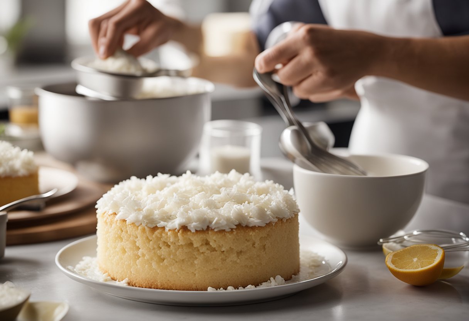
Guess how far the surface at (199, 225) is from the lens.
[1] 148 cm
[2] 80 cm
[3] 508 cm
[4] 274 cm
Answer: [2] 80 cm
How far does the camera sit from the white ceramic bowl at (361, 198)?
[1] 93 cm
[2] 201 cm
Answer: [1] 93 cm
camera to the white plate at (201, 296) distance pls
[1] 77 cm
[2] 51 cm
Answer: [1] 77 cm
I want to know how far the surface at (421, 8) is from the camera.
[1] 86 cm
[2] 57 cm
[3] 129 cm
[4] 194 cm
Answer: [3] 129 cm
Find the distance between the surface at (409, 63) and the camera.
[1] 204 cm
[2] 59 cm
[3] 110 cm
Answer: [3] 110 cm
